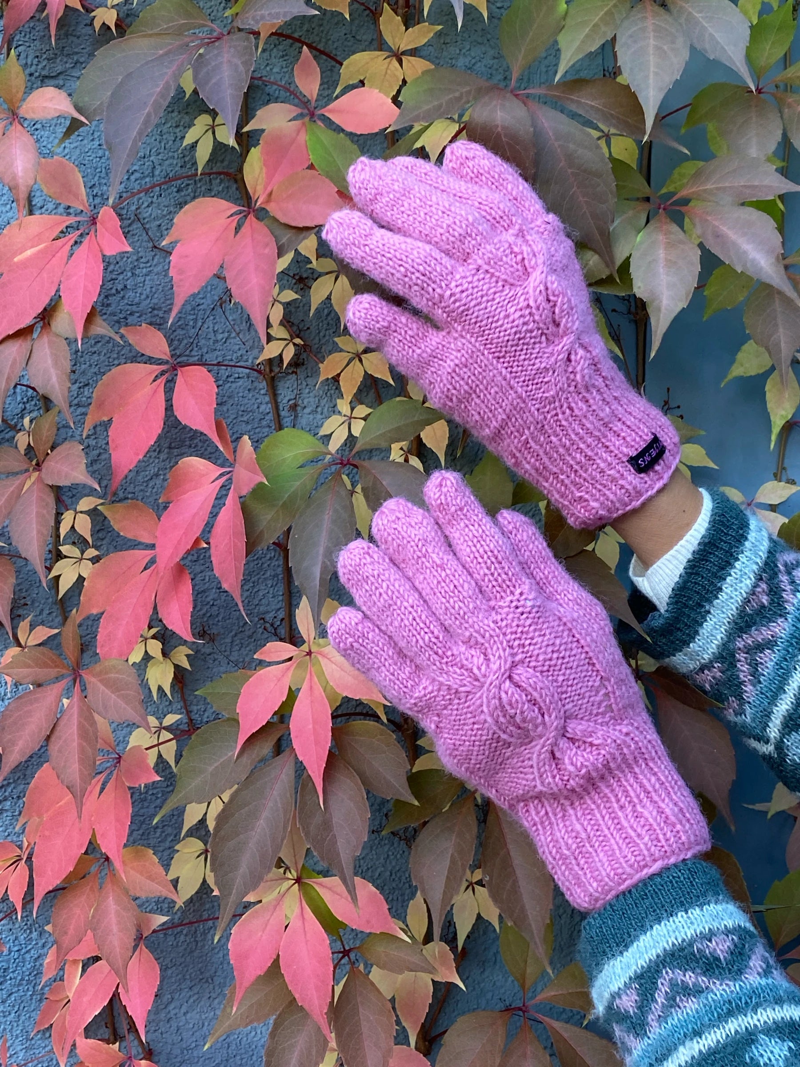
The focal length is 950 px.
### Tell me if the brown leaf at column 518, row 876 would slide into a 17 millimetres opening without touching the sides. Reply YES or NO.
NO

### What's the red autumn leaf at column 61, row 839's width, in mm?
about 41 millimetres

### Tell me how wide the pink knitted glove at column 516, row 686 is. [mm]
about 102 millimetres

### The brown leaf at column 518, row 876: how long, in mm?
about 91 millimetres

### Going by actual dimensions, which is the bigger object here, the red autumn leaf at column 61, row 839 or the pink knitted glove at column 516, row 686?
the pink knitted glove

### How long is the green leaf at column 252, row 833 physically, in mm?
about 106 millimetres

